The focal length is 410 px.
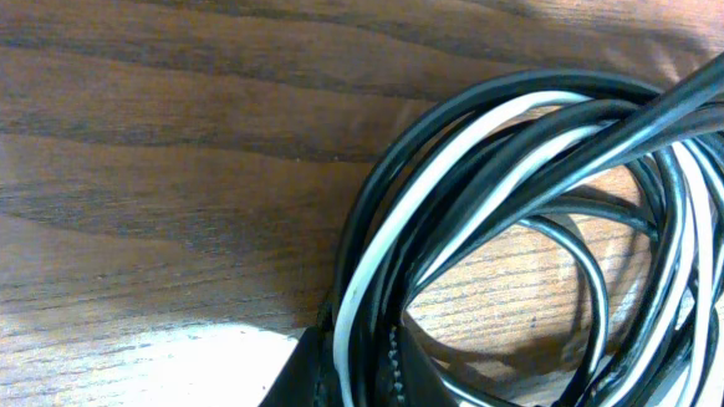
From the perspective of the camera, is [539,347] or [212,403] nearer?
[212,403]

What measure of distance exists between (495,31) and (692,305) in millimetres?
114

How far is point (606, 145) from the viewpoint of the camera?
0.284ft

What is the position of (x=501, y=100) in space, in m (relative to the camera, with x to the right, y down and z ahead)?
(0.030, -0.022, 0.086)

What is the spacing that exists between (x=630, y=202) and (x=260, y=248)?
0.103 m

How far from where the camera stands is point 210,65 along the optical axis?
73 mm

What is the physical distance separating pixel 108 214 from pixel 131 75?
2.6 cm

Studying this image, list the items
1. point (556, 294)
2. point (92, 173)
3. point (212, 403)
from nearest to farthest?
point (92, 173), point (212, 403), point (556, 294)

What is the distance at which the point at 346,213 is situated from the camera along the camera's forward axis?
91 millimetres

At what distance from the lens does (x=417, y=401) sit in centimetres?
6.0

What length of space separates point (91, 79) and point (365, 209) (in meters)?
0.055

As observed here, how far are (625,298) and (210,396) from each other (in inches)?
4.95

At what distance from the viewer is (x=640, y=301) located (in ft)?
0.429

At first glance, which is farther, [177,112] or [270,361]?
[270,361]

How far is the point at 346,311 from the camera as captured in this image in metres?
0.086

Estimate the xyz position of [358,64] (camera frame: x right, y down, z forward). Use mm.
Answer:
(-1, -28, 81)

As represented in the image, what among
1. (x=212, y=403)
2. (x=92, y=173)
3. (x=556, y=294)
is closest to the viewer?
(x=92, y=173)

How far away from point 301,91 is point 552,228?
2.86 inches

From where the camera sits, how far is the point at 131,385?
0.292 feet

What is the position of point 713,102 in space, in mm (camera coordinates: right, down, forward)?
(85, -24, 97)

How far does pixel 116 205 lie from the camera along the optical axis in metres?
0.076

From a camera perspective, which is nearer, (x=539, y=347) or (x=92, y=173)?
(x=92, y=173)

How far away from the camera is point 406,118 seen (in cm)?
8.7
